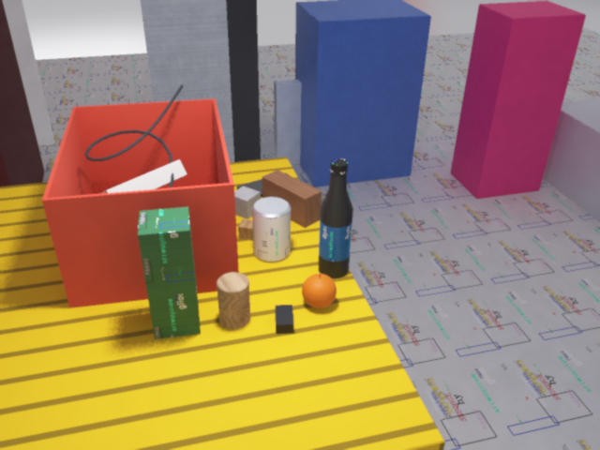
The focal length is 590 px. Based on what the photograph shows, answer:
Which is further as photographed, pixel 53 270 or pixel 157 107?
pixel 157 107

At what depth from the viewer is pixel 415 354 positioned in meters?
2.185

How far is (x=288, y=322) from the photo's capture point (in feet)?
3.225

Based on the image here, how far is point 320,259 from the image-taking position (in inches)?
43.85

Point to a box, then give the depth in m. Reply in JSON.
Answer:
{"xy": [169, 271], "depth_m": 0.905}

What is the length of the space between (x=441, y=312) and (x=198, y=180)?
1368 millimetres

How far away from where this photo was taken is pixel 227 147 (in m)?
2.934

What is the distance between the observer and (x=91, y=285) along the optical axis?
101.8 centimetres

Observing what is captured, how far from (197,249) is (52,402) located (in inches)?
12.88

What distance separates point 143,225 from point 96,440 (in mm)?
308

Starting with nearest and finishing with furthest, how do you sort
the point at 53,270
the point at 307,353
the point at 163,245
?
1. the point at 163,245
2. the point at 307,353
3. the point at 53,270

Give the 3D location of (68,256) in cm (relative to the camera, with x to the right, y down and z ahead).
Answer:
(-38.5, 5.2, 97.9)

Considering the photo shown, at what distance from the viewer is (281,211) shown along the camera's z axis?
3.641ft

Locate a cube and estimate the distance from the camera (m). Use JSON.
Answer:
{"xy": [246, 230], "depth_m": 1.209}

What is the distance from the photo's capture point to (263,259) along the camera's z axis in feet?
3.785

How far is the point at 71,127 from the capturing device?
1176mm

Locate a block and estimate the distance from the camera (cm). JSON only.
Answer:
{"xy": [284, 319], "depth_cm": 98.9}

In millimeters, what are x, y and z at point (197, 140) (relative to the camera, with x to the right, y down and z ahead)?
(-233, -193, 1335)

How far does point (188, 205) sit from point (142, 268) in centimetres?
14.8

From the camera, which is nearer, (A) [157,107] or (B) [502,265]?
(A) [157,107]

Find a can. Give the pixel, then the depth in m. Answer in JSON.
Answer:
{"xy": [271, 229], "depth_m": 1.112}
